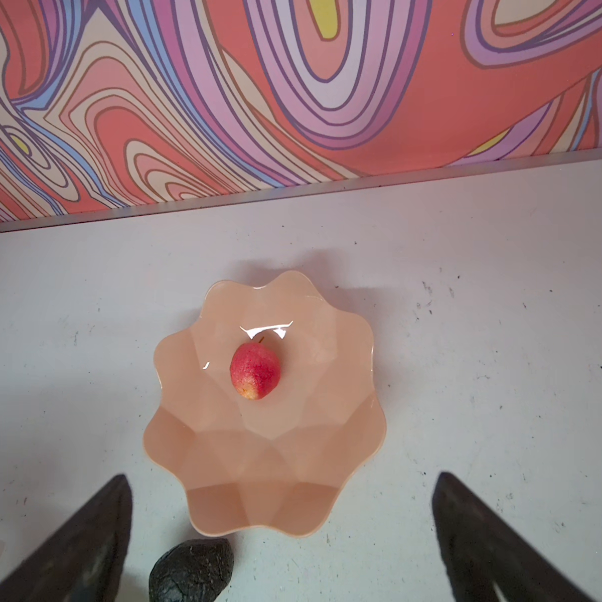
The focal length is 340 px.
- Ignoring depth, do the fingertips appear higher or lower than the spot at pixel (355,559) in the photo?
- higher
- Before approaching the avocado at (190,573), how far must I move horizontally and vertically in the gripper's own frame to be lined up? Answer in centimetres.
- 7.7 centimetres to the left; 25.7 centimetres down
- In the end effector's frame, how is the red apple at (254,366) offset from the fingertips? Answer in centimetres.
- 2.3 centimetres to the left; 13.4 centimetres down; 22.9 centimetres forward
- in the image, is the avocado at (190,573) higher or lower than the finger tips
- lower
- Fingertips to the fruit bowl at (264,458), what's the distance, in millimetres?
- about 290 millimetres
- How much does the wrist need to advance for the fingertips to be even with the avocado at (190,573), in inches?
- about 4.2 inches
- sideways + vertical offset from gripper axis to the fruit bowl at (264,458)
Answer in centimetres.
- 1.3 centimetres to the left; 21.9 centimetres down
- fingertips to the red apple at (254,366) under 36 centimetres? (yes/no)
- yes
